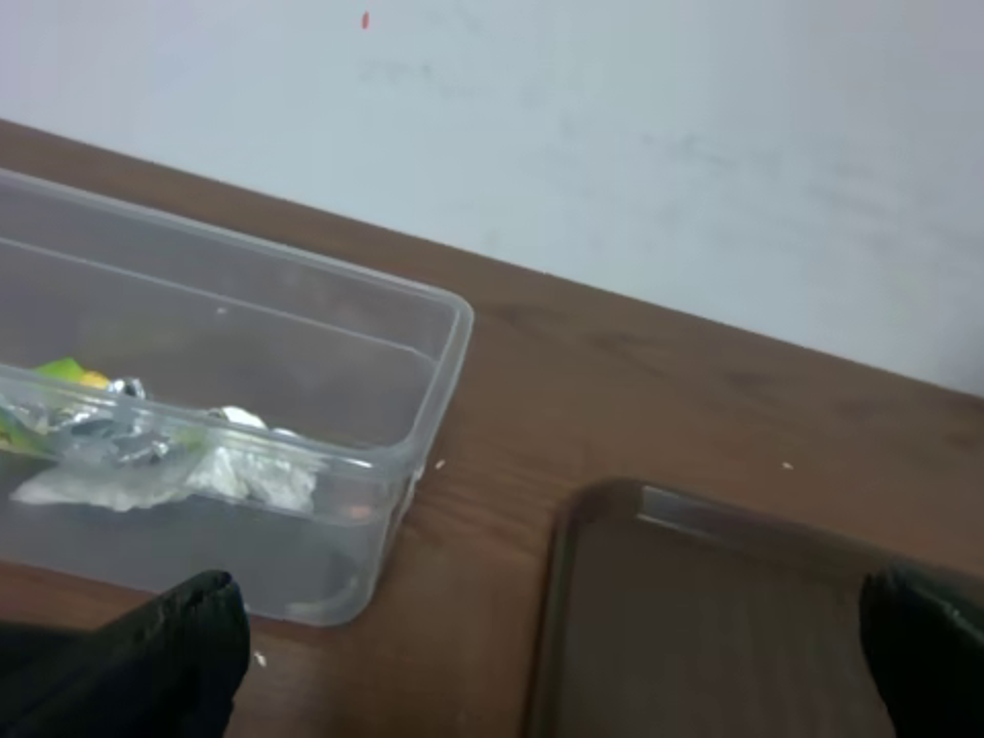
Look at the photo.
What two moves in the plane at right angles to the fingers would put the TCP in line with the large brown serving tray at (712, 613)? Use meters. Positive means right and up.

[+0.080, -0.177]

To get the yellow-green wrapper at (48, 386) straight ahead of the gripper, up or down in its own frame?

down

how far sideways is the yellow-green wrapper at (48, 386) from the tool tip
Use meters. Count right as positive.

-0.155

